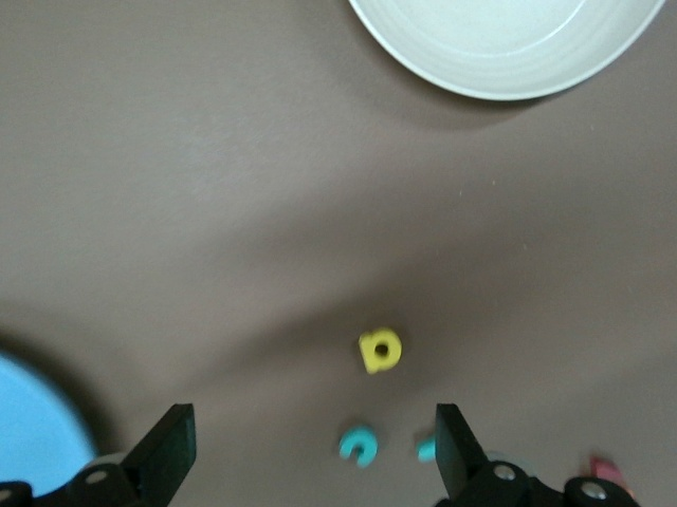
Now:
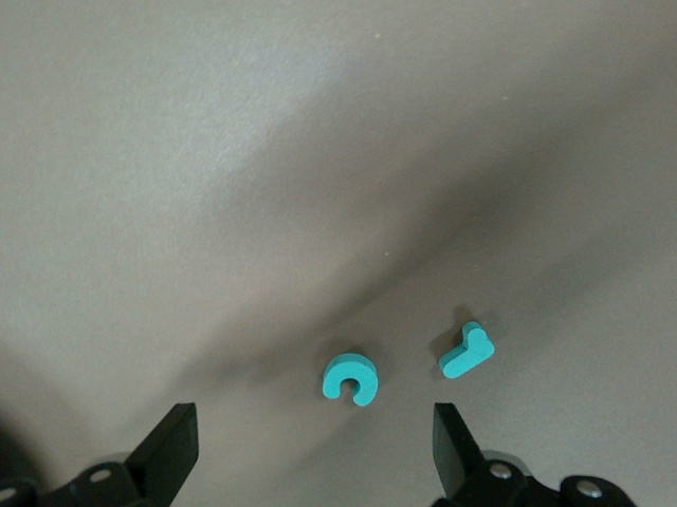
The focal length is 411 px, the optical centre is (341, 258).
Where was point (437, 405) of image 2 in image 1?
on the gripper
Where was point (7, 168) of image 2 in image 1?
[192, 264]
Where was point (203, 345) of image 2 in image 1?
[270, 403]
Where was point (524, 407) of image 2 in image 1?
hidden
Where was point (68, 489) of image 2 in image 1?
on the gripper
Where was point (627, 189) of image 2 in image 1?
[549, 370]
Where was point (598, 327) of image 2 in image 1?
[515, 449]
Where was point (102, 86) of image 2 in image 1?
[270, 234]
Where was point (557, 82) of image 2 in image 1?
[525, 303]
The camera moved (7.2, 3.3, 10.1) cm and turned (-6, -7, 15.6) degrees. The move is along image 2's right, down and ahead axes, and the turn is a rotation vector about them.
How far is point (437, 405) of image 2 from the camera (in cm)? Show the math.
Match in image 1: it moves with the camera, so can't triangulate
Depth by eye ≈ 14.6 cm
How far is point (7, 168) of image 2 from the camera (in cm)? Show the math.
Match in image 1: (192, 264)
Lens distortion: small
Corrected for the turn = (192, 264) rotated by (6, 7, -15.6) degrees = (247, 254)
Disparity in x = 247 - 7 = 240 px
Pixels from centre = 247 - 341 = -94 px
Depth = (focal length × move right - pixels from centre × move ahead) / disparity = (411 × 7.2 - (-94) × 10.1) / 240 = (2959.2 - (-949.4)) / 240 = 3908.6 / 240 = 16.3 cm
